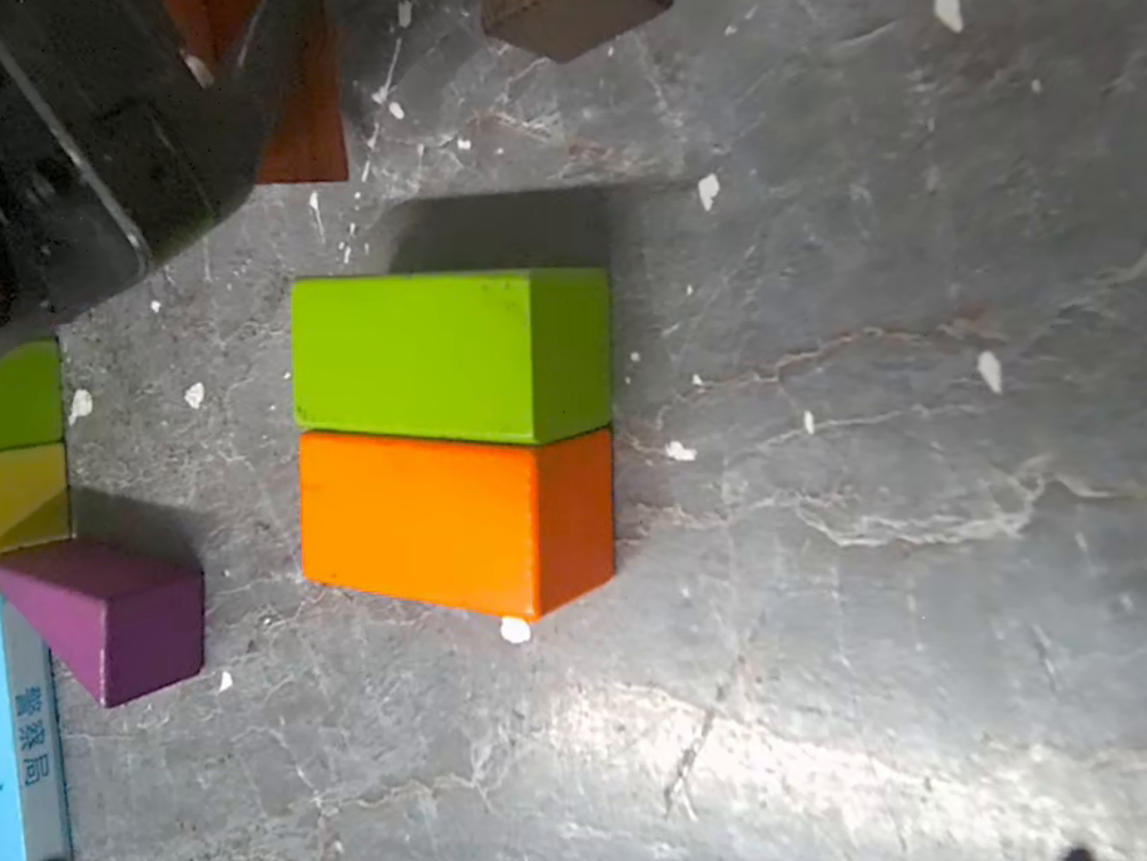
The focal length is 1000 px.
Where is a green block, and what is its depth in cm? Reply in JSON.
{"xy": [459, 357], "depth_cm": 18.6}
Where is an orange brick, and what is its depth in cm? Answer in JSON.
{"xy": [459, 525], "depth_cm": 18.7}
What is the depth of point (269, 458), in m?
0.26
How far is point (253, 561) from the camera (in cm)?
26.0
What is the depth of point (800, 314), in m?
0.18
